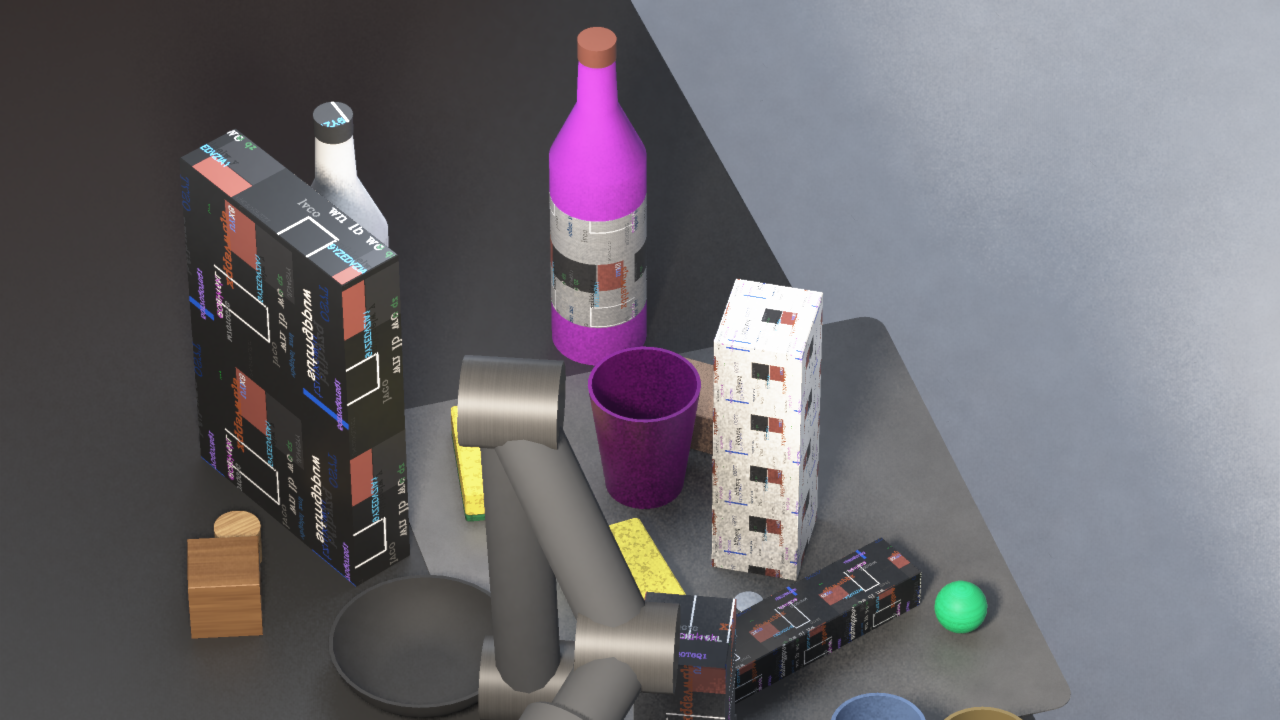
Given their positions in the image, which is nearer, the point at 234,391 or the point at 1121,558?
the point at 234,391

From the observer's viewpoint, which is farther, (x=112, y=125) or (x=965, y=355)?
(x=965, y=355)

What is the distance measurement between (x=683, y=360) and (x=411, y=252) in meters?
0.348

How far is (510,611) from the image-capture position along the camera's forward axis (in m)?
3.859

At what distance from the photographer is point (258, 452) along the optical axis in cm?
431.5

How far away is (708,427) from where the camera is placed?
4.380 meters

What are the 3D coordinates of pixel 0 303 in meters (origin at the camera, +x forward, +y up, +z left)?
(4.535, 0.046, 0.516)

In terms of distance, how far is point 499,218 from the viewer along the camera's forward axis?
181.64 inches

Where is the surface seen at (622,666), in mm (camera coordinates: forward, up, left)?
(3703, -202, 12)

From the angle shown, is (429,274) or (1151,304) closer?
(429,274)

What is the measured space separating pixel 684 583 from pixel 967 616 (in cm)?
22.3

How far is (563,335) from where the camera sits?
4474mm

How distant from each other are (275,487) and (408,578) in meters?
0.151

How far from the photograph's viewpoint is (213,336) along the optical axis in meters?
4.285

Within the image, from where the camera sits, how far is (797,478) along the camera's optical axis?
13.846ft

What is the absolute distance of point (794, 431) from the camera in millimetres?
4189

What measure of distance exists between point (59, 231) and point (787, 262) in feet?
3.691
